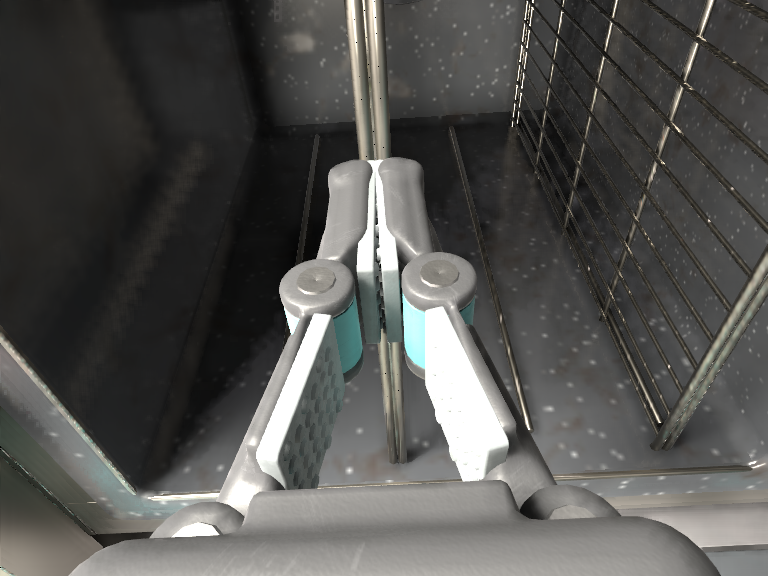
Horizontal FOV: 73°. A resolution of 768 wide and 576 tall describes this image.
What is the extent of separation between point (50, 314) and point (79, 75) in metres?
0.132

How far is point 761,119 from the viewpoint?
0.296 m

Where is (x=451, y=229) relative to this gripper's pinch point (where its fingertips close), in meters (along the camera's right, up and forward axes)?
(0.066, 0.040, 0.363)

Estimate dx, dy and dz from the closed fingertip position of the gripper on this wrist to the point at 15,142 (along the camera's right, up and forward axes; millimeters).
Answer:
(-161, 48, 93)

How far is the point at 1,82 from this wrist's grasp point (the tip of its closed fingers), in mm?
198

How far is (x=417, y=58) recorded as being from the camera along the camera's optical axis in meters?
0.604

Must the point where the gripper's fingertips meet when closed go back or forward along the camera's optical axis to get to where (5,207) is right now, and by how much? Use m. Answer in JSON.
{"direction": "forward", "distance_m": 0.085}

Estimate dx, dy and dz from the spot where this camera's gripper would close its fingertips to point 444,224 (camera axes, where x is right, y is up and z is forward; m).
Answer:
(0.060, 0.046, 0.370)

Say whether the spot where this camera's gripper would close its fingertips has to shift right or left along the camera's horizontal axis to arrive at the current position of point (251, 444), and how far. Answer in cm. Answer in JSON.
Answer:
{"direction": "left", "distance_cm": 1.9}

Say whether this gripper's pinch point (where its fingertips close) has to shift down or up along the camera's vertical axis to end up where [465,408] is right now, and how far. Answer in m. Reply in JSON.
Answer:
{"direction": "down", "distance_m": 0.035}

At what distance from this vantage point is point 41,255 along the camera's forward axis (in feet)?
0.791

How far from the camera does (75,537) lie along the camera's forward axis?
33.8cm

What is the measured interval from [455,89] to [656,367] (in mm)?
411

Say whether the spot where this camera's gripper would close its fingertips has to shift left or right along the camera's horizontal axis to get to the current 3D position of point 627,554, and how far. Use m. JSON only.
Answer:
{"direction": "right", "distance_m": 0.026}

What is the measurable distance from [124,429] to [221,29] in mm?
417

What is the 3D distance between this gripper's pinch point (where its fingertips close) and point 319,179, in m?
0.460

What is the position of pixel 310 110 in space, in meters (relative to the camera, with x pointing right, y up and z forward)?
(-0.091, 0.221, 0.644)

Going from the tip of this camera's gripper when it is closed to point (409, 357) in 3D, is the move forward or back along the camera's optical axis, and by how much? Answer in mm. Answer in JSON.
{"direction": "back", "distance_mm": 20}

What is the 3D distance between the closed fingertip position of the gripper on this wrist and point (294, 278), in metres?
0.039

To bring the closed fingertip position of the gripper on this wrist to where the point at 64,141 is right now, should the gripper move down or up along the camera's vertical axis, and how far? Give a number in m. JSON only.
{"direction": "up", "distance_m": 0.058}
